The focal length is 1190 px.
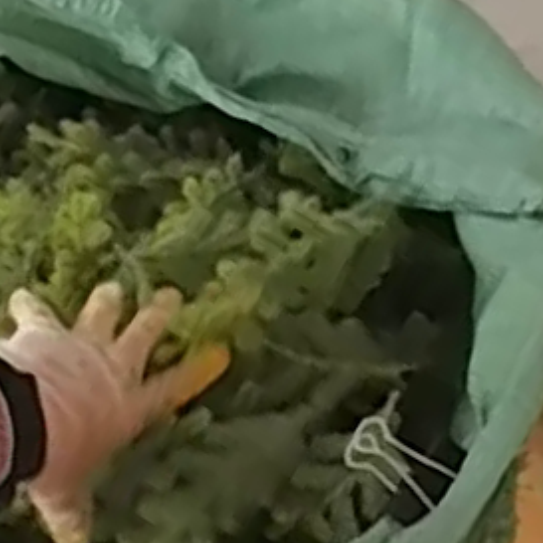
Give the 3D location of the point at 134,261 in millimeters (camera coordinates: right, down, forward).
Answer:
(-80, -6, 691)

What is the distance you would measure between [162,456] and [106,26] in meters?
0.349

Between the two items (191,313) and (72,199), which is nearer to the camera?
(191,313)

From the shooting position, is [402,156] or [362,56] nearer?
[402,156]

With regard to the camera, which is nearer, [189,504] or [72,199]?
[189,504]

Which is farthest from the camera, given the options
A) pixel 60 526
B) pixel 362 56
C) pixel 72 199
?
pixel 362 56

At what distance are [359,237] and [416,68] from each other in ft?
0.564

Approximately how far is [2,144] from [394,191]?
308 mm

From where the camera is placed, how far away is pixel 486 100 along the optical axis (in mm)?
787

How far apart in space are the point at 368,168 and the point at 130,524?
0.278m

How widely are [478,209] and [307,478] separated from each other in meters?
0.194

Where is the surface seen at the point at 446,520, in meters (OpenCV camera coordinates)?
(0.076, 0.109, 0.524)

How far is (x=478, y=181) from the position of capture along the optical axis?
2.359 ft

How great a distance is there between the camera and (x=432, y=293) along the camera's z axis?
78.7 centimetres

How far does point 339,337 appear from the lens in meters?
0.692

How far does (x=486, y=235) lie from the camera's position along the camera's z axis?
27.01 inches

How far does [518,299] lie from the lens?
62.1 centimetres

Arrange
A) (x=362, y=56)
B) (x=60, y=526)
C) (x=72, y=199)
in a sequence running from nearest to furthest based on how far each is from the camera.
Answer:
1. (x=60, y=526)
2. (x=72, y=199)
3. (x=362, y=56)

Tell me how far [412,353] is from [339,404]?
0.256 feet

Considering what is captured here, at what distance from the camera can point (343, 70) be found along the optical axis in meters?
0.864

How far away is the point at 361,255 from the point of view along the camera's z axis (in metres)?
0.719

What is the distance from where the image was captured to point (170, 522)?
637 mm

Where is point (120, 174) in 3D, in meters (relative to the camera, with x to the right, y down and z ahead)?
(-0.103, -0.066, 0.802)
